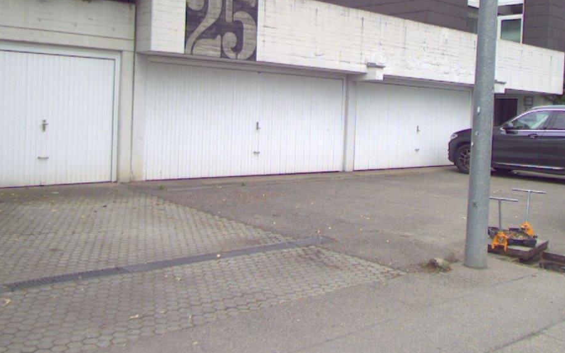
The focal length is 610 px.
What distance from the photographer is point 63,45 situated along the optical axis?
931 cm

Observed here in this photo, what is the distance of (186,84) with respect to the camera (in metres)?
11.0

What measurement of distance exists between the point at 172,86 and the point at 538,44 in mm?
12599

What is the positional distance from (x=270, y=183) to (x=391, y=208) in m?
2.61

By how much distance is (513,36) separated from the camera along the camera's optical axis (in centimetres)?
2122

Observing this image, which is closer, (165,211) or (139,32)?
(165,211)

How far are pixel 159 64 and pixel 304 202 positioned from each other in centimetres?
365

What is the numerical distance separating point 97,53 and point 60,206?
3.05 meters

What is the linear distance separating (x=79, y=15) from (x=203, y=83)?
8.78 feet

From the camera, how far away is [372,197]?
994cm

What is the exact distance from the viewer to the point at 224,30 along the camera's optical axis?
10.6 m

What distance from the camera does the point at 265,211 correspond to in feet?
26.8

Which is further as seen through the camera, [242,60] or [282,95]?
[282,95]

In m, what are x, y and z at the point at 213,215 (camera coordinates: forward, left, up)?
(7.87, 0.88, -0.47)

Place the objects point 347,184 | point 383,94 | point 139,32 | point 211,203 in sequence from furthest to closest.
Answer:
point 383,94
point 347,184
point 139,32
point 211,203

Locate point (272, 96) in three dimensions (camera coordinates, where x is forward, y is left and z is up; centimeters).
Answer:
(1241, 22, 156)

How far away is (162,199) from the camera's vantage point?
8.73m

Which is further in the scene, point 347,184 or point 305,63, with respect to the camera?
point 305,63

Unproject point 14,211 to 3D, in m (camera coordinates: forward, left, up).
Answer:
(7.22, 3.20, -0.41)

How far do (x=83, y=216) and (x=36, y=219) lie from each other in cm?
53

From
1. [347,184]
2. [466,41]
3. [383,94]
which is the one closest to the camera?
[347,184]

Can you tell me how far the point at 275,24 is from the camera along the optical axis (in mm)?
11499

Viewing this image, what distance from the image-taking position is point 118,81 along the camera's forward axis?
10.0 metres
